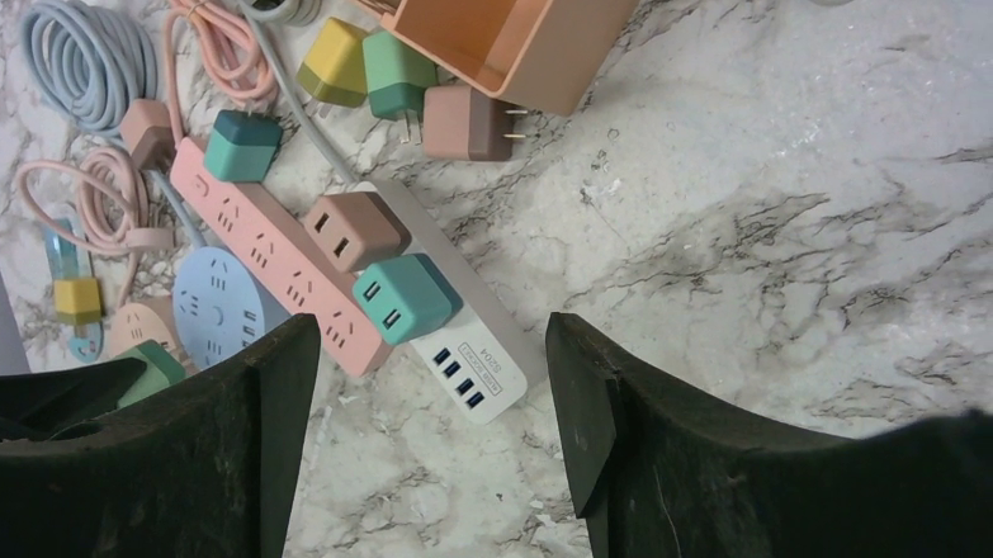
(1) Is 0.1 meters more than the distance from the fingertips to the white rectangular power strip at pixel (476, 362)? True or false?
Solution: False.
